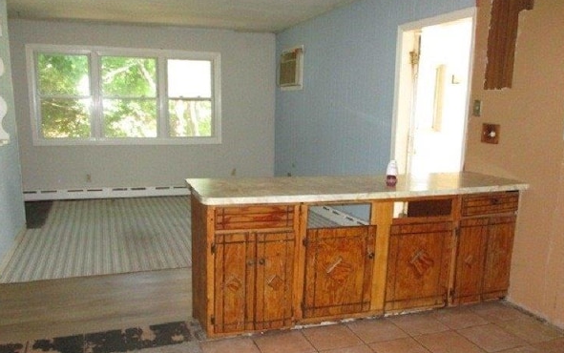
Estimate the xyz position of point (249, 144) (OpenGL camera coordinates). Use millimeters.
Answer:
(-527, 518, -7319)

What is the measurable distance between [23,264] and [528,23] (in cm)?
425

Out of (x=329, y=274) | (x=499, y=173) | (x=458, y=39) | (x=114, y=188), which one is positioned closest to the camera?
(x=329, y=274)

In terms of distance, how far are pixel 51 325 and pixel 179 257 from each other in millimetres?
1471

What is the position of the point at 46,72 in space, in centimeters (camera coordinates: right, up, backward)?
(-329, 144, -625)

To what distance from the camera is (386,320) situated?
2849 millimetres

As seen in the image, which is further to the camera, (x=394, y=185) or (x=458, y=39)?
(x=458, y=39)

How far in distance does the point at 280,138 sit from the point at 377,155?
282 centimetres

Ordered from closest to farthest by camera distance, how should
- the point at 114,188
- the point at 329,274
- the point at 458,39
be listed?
the point at 329,274 < the point at 458,39 < the point at 114,188

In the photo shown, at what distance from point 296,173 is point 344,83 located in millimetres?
1813

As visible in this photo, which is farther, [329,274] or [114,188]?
[114,188]

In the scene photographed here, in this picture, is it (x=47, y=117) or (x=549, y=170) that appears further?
(x=47, y=117)

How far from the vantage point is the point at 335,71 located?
5.30m

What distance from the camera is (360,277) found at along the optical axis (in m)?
2.72

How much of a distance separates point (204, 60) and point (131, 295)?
14.8 feet

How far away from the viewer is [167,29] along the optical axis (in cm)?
659

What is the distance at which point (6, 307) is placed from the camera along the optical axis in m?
3.01

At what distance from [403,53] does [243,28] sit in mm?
3175

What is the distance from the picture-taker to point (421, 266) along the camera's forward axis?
112 inches

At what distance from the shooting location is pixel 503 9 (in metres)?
3.03

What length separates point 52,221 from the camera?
524 centimetres

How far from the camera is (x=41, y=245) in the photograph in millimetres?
4353

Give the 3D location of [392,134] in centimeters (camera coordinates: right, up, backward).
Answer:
(105, 39, -430)
